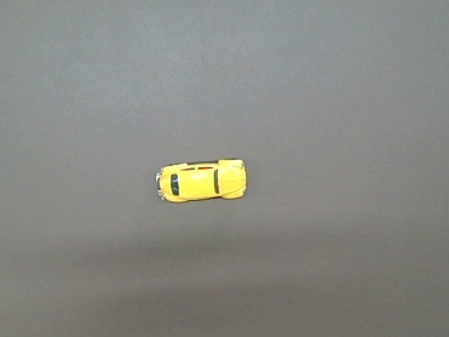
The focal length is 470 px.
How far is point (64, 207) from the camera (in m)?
0.594
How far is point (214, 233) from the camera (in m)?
0.600
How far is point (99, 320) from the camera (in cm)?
61.6
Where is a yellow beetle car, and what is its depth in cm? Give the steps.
Position in the image: (222, 178)
Edges: (156, 183), (246, 177)
Apparent span = √((246 − 156)² + (183 − 177)²) = 90 px
Actual span ≈ 10.8 cm
Depth = focal length × actual span / apparent span = 470 × 10.8 / 90 = 56.4 cm
